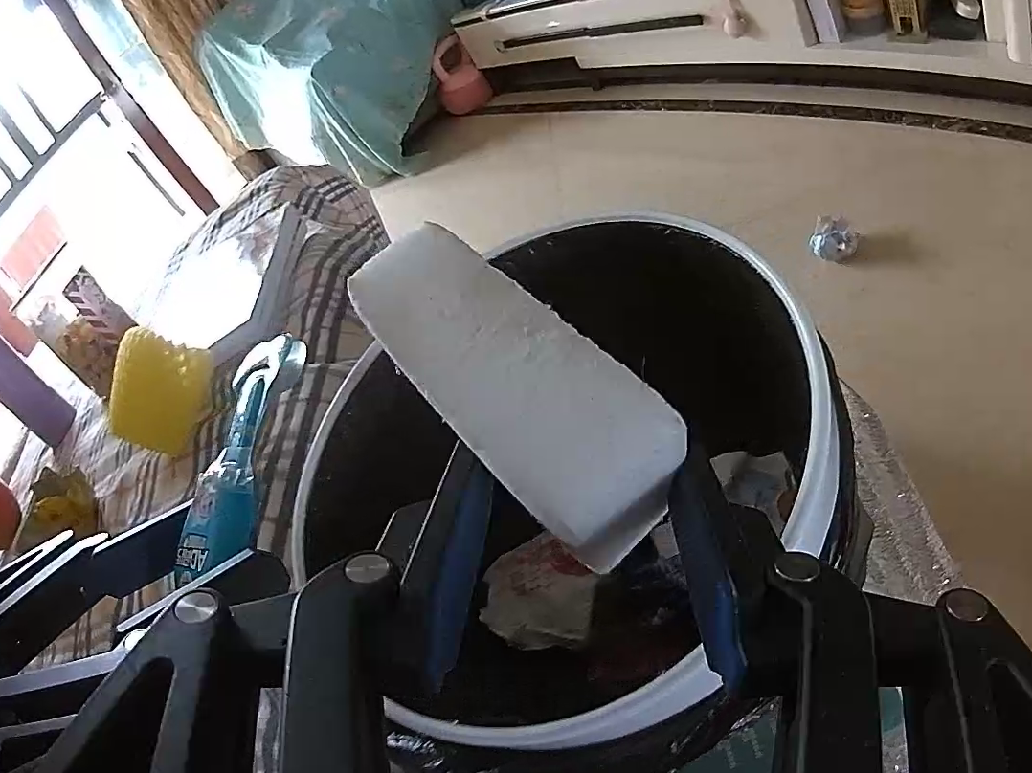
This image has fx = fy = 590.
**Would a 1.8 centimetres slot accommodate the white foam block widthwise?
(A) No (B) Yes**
A

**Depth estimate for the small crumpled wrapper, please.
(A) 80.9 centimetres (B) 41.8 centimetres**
A

